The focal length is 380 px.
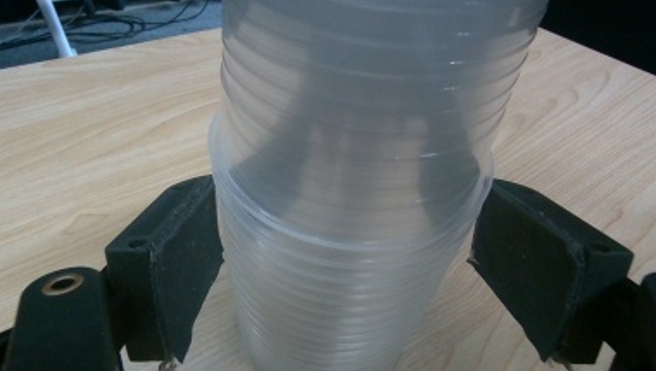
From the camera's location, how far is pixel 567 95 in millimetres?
332

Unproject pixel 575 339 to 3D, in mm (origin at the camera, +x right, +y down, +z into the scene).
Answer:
(48, 30, 74)

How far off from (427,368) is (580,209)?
5.86 inches

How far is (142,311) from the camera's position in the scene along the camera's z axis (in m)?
0.066

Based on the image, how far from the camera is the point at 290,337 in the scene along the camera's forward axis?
0.324 feet

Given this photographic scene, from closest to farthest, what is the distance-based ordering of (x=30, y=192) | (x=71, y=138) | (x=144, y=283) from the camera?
1. (x=144, y=283)
2. (x=30, y=192)
3. (x=71, y=138)

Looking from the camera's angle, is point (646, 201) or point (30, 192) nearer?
point (30, 192)

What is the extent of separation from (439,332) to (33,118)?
282mm

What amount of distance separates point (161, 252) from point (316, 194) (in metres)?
0.030

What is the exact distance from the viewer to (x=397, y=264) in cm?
7.6

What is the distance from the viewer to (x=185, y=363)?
0.474 feet

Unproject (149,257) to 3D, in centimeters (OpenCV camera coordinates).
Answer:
(-3.1, 1.3, 6.3)

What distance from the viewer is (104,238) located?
0.182 meters

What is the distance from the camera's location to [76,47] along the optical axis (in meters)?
1.495

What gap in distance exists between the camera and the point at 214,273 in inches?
3.75

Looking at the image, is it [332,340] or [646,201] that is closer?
[332,340]

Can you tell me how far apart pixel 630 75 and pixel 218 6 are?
1.963m

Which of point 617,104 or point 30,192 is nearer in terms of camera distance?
point 30,192

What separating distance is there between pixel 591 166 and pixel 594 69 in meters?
0.170

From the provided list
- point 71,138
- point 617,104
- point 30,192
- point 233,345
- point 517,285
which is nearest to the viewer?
point 517,285

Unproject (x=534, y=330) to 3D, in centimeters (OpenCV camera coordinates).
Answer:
(4.5, 3.1, 8.2)

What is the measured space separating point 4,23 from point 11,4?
0.296 feet

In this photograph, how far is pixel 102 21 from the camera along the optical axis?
1.679 m
